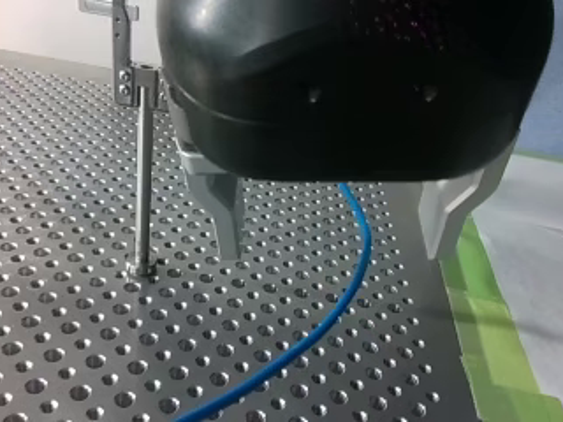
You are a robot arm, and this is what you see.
Prompt: Find the distance between the post at [145, 176] and the surface at [64, 120].
Response: 0.258 m

Prompt: Under 1 m from the camera, the surface at [64, 120]?
Response: Yes

Prompt: What distance is the post at [145, 176] from the camera at?
Response: 0.298 m

Prompt: Say the depth of the surface at [55, 136].
Response: 0.476 m

Prompt: Work out how far the surface at [285, 392] is from the camera's viewpoint.
Response: 0.260 m

Prompt: Estimate the distance between the camera and the surface at [166, 118].
Response: 0.557 m

